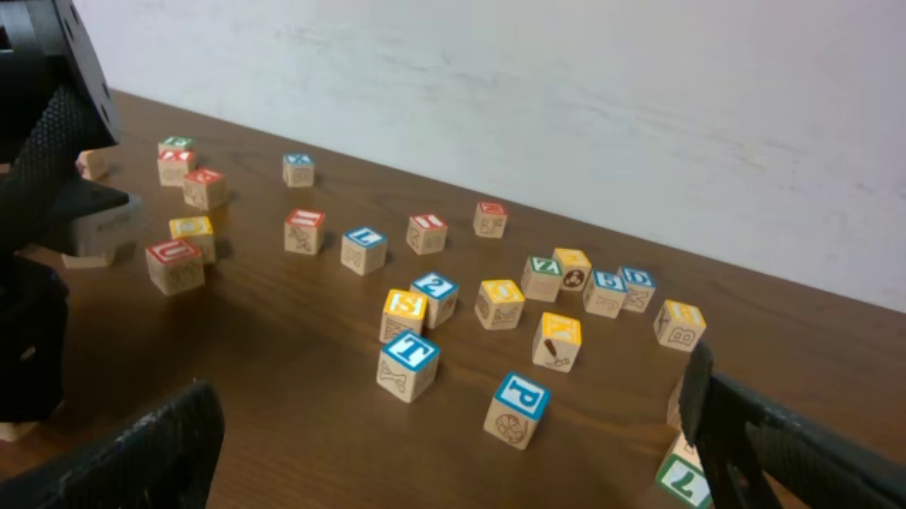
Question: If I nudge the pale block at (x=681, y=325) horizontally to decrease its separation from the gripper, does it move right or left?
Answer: Left.

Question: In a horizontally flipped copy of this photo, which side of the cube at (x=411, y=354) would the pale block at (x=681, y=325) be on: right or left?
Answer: Left.

